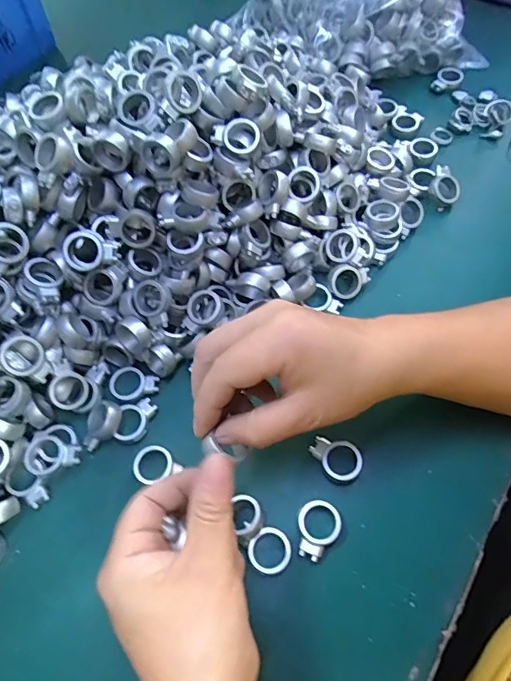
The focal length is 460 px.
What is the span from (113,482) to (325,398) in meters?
0.17

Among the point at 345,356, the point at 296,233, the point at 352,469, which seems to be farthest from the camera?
the point at 296,233

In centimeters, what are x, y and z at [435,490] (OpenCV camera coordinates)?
(11.7, 9.7, 29.6)

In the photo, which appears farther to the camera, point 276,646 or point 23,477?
point 23,477

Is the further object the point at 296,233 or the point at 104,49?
the point at 104,49

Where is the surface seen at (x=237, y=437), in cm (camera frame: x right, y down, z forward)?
(-0.9, 5.2, 24.3)

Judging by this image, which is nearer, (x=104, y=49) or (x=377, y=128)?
(x=377, y=128)

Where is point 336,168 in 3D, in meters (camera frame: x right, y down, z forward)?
(0.065, -0.138, 0.364)

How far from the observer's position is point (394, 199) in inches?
14.60

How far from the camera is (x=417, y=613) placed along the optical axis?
263 millimetres

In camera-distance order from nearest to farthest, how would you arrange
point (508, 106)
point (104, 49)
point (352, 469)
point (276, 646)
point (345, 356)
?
point (345, 356), point (276, 646), point (352, 469), point (508, 106), point (104, 49)

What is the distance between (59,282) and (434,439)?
27.6cm

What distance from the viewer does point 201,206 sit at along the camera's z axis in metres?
0.32

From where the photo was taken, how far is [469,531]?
0.28m

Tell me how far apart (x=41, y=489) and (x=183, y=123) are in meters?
0.26

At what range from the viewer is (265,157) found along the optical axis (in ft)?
1.14

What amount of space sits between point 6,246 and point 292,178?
0.21 m

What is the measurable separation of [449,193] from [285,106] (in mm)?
166

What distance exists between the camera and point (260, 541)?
0.28 metres

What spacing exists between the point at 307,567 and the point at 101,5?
735 millimetres

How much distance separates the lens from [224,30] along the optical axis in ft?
1.33

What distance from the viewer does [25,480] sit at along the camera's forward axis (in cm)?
30.0

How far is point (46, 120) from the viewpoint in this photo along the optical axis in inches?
12.15
